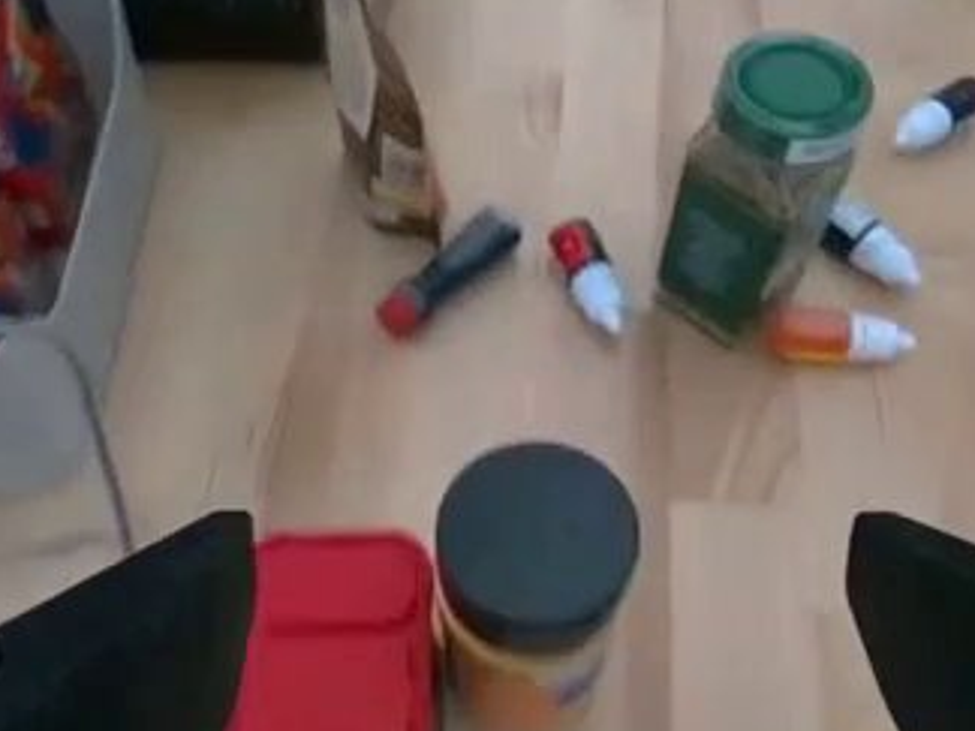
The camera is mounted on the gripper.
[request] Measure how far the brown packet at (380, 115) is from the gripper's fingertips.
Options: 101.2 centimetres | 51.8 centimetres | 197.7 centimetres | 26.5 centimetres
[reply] 26.5 centimetres
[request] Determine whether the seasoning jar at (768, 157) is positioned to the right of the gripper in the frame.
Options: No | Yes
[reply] Yes
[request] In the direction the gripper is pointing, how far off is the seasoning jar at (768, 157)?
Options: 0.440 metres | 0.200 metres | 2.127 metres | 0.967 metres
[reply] 0.200 metres
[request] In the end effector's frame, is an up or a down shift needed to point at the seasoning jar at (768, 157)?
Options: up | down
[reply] up
